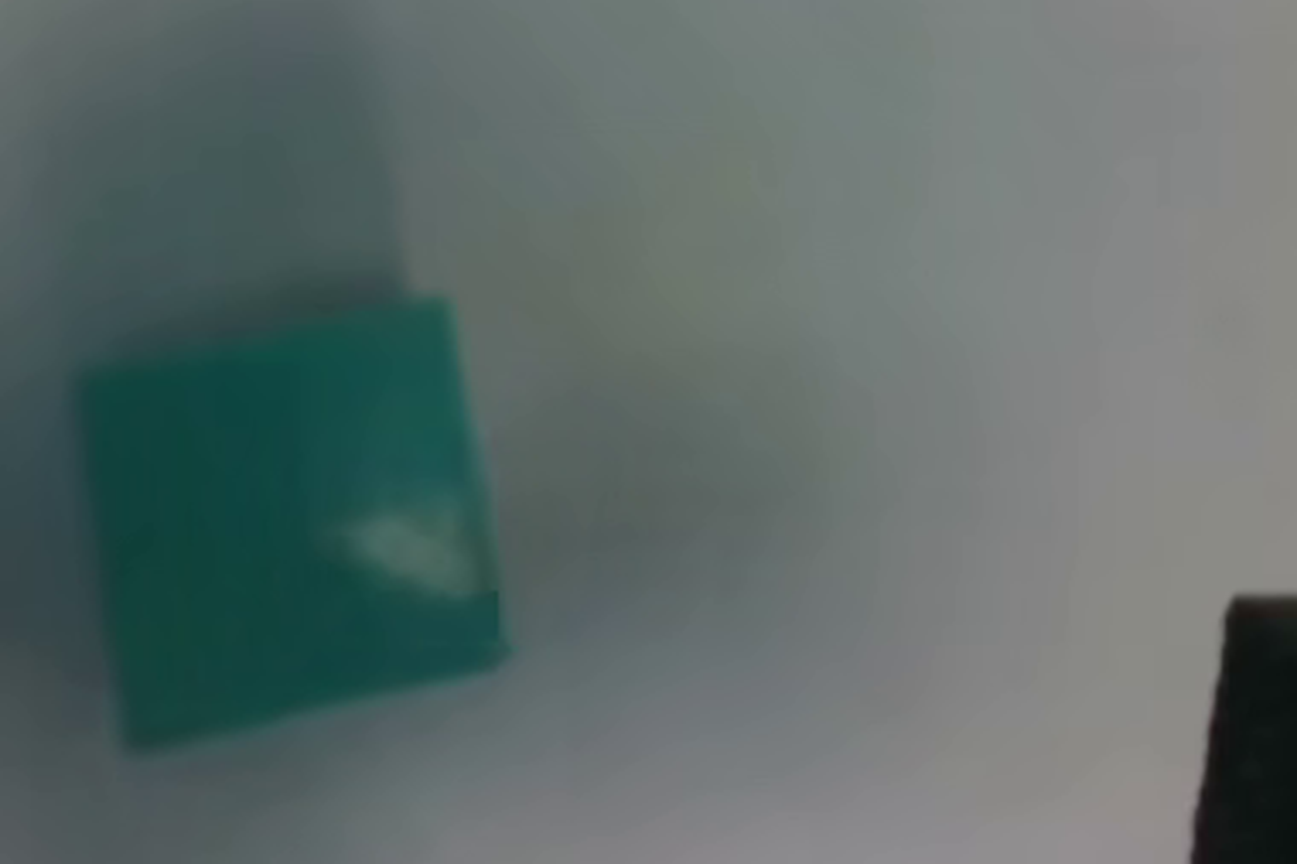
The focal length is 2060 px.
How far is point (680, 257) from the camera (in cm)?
26.0
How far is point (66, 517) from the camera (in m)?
0.247
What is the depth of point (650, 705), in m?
0.251
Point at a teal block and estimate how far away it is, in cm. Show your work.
Pixel: (281, 479)
Endpoints: (105, 557), (484, 486)
Size in pixels = √((484 − 105)² + (557 − 486)²) = 386 px
True size ≈ 4.0 cm
Distance = focal length × true size / size in pixels = 2060 × 4.0 / 386 = 21.3 cm
